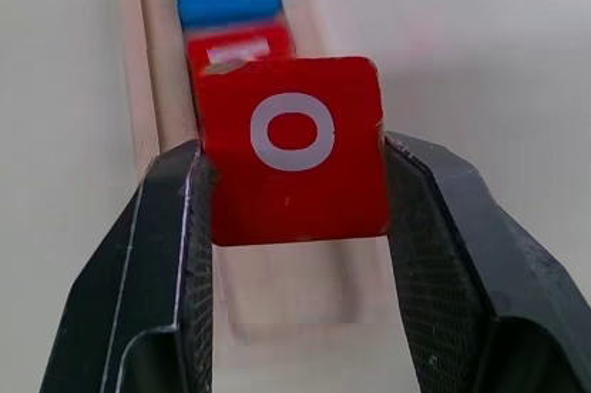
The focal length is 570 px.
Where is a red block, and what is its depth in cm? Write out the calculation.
Location: (294, 138)
Endpoints: (286, 60), (298, 241)
Span in pixels = √((298 − 286)² + (241 − 60)²) = 181 px
Actual span ≈ 3.2 cm
Depth = focal length × actual span ÷ span in pixels = 570 × 3.2 ÷ 181 = 10.1 cm
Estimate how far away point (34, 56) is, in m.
0.174
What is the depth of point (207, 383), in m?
0.070
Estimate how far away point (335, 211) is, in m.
0.097
